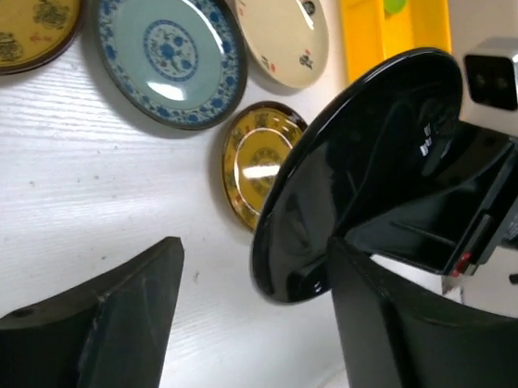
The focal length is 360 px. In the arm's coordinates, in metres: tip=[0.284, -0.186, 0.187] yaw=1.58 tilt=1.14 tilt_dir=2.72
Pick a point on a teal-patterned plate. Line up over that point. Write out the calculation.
Teal-patterned plate: at (169, 50)
Spot straight below the gripper: (104, 240)
Gap right in the picture ≈ 0.048 m
Gap up in the picture ≈ 0.170 m
Picture right, in the arm's axes = (cos(yaw), sin(yaw)) = (cos(1.58), sin(1.58)) = (-0.009, 1.000)
Picture up, in the arm's axes = (-sin(yaw), cos(yaw)) = (-1.000, -0.009)
Move = gap right × picture right + gap up × picture up = 0.048 × (-0.009, 1.000) + 0.170 × (-1.000, -0.009) = (-0.170, 0.046) m
New position = tip + move = (0.284, -0.186) + (-0.170, 0.046) = (0.114, -0.140) m
Length of the move = √((-0.170)² + 0.046²) = 0.176 m
Already lined up (within 0.02 m)? 0.176 ≥ 0.02, so no
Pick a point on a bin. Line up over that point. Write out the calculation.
Bin: at (366, 23)
Spot straight below the gripper: (104, 240)
Gap right in the picture ≈ 0.311 m
Gap up in the picture ≈ 0.283 m
Picture right, in the arm's axes = (cos(yaw), sin(yaw)) = (cos(1.58), sin(1.58)) = (-0.009, 1.000)
Picture up, in the arm's axes = (-sin(yaw), cos(yaw)) = (-1.000, -0.009)
Move = gap right × picture right + gap up × picture up = 0.311 × (-0.009, 1.000) + 0.283 × (-1.000, -0.009) = (-0.286, 0.308) m
New position = tip + move = (0.284, -0.186) + (-0.286, 0.308) = (-0.002, 0.122) m
Length of the move = √((-0.286)² + 0.308²) = 0.420 m
Already lined up (within 0.02 m)? 0.420 ≥ 0.02, so no
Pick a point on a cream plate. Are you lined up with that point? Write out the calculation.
Cream plate: at (282, 29)
Spot straight below the gripper: (104, 240)
Gap right in the picture ≈ 0.190 m
Gap up in the picture ≈ 0.245 m
Picture right, in the arm's axes = (cos(yaw), sin(yaw)) = (cos(1.58), sin(1.58)) = (-0.009, 1.000)
Picture up, in the arm's axes = (-sin(yaw), cos(yaw)) = (-1.000, -0.009)
Move = gap right × picture right + gap up × picture up = 0.190 × (-0.009, 1.000) + 0.245 × (-1.000, -0.009) = (-0.247, 0.188) m
New position = tip + move = (0.284, -0.186) + (-0.247, 0.188) = (0.037, 0.002) m
Length of the move = √((-0.247)² + 0.188²) = 0.310 m
Lined up (within 0.02 m)? 0.310 ≥ 0.02, so no
